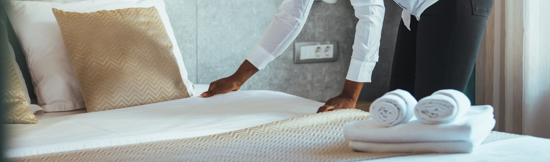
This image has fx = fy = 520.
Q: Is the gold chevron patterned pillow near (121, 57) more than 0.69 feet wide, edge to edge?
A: Yes
